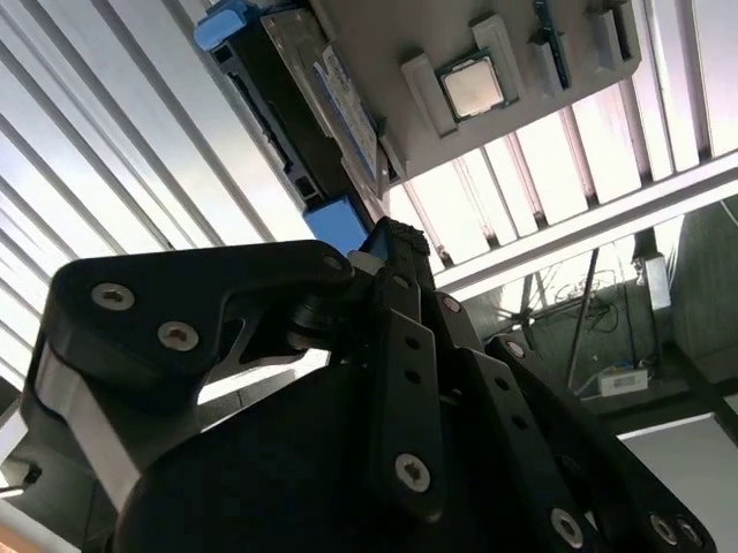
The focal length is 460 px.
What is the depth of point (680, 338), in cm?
146.9
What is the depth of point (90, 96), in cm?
31.7
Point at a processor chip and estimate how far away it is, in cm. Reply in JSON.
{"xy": [469, 83], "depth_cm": 28.9}
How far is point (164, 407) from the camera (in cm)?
7.0
